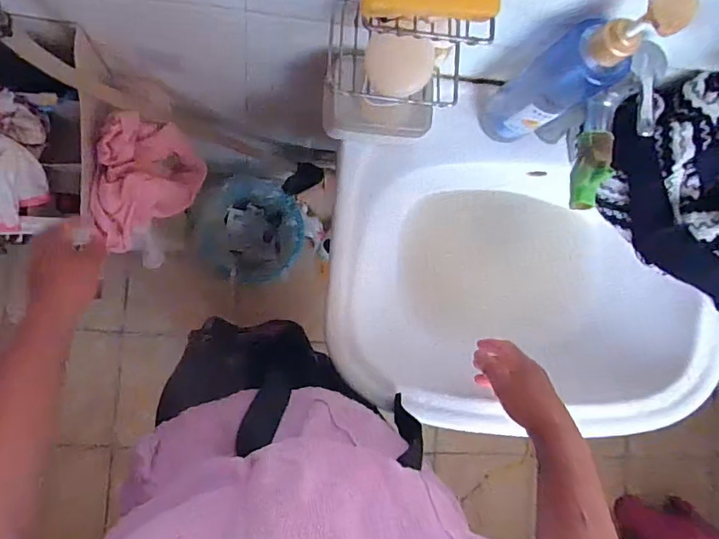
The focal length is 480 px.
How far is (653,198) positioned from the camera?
660 millimetres

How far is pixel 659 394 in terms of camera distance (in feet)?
2.38

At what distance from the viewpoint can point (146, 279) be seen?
4.204ft

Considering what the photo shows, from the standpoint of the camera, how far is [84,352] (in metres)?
1.25

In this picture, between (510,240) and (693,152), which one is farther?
(510,240)

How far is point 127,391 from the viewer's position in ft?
4.24

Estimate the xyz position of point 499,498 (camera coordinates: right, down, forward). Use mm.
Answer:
(378, 634, 1426)

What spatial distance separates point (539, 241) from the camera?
773 millimetres

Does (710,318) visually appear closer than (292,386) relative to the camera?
No

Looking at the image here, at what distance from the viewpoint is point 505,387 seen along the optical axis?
56.8 centimetres

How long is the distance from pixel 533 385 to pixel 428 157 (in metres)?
0.32

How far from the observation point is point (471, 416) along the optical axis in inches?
24.62

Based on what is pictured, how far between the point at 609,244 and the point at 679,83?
220 mm

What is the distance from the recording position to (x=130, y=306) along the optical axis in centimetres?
128.4

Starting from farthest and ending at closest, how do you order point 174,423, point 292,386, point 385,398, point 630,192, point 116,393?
point 116,393 → point 630,192 → point 385,398 → point 292,386 → point 174,423

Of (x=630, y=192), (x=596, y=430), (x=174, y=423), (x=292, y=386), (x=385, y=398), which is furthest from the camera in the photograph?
(x=596, y=430)

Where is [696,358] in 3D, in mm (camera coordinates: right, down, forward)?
(460, 120, 728)

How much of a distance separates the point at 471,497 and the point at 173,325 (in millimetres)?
996

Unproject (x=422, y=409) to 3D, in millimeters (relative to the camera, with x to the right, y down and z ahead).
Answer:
(77, 179, 643)

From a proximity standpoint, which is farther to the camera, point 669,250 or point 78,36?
point 669,250

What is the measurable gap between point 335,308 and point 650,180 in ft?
1.42

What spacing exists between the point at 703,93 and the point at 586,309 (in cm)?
31.5

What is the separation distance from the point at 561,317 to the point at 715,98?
0.34 m
